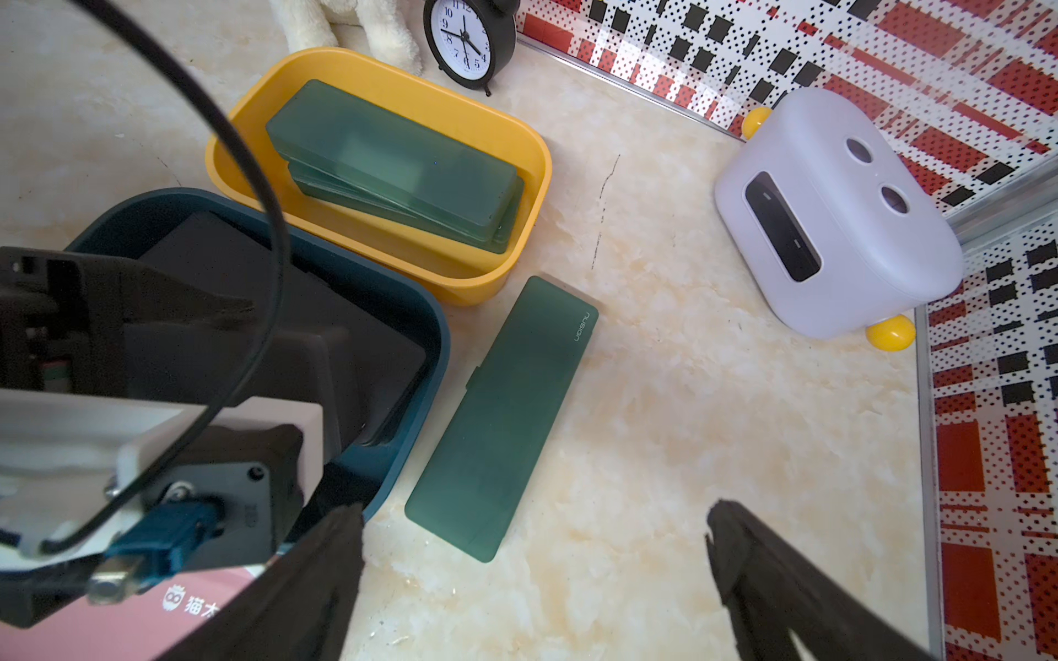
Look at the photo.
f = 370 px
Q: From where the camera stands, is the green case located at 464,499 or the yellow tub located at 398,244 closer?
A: The green case.
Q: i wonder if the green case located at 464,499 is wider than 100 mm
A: Nope.
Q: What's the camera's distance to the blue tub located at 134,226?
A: About 259 mm.
